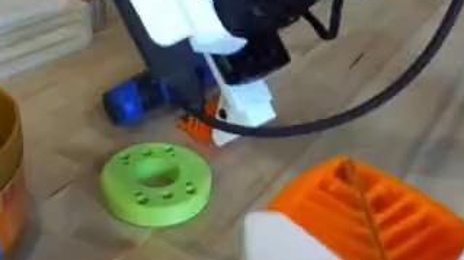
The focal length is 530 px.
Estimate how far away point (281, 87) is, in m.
0.596
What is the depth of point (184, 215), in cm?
40.6
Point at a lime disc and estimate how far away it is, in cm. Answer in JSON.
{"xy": [154, 179], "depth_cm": 43.5}
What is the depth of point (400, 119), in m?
0.557
